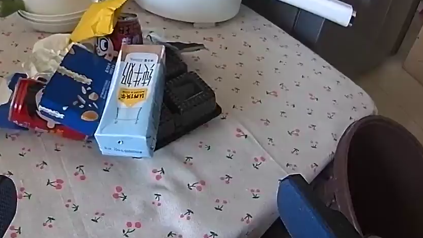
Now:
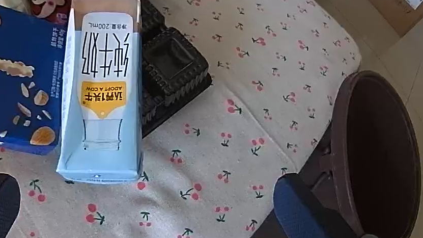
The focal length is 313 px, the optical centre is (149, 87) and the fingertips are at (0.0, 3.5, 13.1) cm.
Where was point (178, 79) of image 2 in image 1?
[191, 101]
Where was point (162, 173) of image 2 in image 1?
[175, 169]
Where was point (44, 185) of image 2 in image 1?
[87, 169]
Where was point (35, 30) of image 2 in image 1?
[96, 62]
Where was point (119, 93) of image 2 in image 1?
[142, 94]
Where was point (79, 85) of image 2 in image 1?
[118, 90]
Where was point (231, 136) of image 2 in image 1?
[236, 152]
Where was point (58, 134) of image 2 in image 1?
[100, 115]
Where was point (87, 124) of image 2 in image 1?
[119, 110]
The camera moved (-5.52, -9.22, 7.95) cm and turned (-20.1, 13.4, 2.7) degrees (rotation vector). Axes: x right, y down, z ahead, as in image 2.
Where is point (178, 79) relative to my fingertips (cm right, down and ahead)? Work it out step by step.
Same point in image 1: (191, 101)
Lens distortion: small
Without the rotation = (191, 101) rotated by (20.1, -13.4, -2.7) degrees = (115, -13)
Parallax in y = -13 - 79 = -92 px
Pixels from centre = -13 - 87 = -100 px
Depth = (focal length · move down - pixels from centre · move ahead) / parallax = (313 · (-9.22) - (-100) · 7.95) / (-92) = (-2885.86 - (-795)) / (-92) = -2090.86 / (-92) = 22.7 cm
Right of the camera = (x - centre x) · depth / focal length = (178 - 149) · 22.7 / 313 = 2.1 cm
Down from the camera = (y - centre y) · depth / focal length = (79 - 87) · 22.7 / 313 = -0.6 cm
From the fingertips = (right, down, depth) - fingertips = (2.1, -0.6, 22.7) - (0.0, 3.5, 13.1) = (2.1, -4.1, 9.6) cm
Would closing now pinch that exact spot? no
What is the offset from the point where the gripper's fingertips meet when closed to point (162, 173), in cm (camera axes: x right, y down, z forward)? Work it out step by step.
Same point in image 1: (175, 169)
Lens distortion: small
Without the rotation = (175, 169) rotated by (20.1, -13.4, -2.7) degrees = (102, 57)
Parallax in y = 57 - 173 = -116 px
Pixels from centre = 57 - 87 = -30 px
Depth = (focal length · move down - pixels from centre · move ahead) / parallax = (313 · (-9.22) - (-30) · 7.95) / (-116) = (-2885.86 - (-238.5)) / (-116) = -2647.36 / (-116) = 22.8 cm
Right of the camera = (x - centre x) · depth / focal length = (162 - 149) · 22.8 / 313 = 0.9 cm
Down from the camera = (y - centre y) · depth / focal length = (173 - 87) · 22.8 / 313 = 6.3 cm
From the fingertips = (right, down, depth) - fingertips = (0.9, 6.3, 22.8) - (0.0, 3.5, 13.1) = (0.9, 2.8, 9.7) cm
Would closing now pinch that exact spot? no
